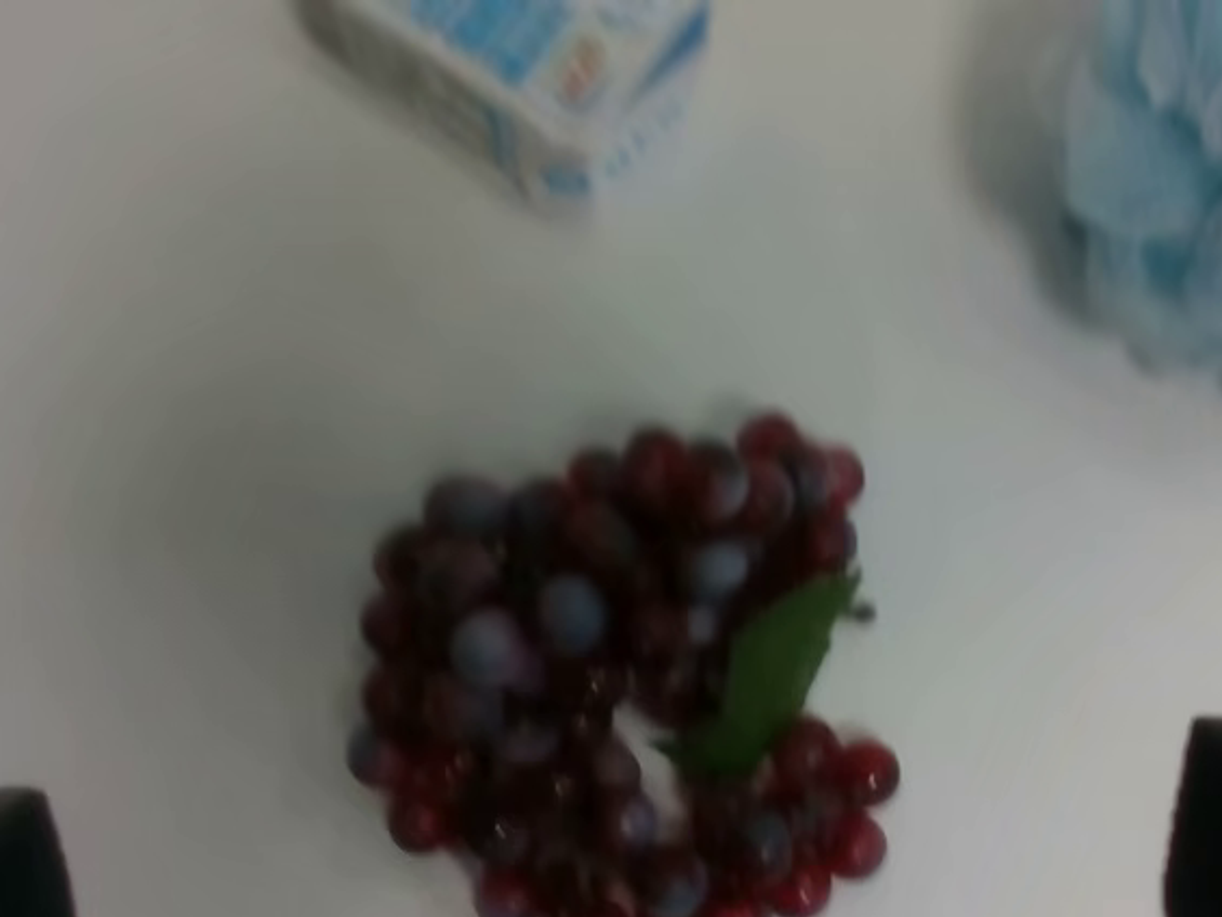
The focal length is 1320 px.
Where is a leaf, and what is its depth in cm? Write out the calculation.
Pixel: (781, 649)
Endpoints: (699, 773), (833, 579)
Span in the image = sqrt((833 - 699)^2 + (773 - 579)^2) = 236 px
True span: about 6.0 cm
Distance from the camera = focal length * true span / span in the image = 1320 * 6.0 / 236 = 33.6 cm
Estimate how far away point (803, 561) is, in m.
0.339
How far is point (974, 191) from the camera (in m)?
0.408
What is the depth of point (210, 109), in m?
0.402
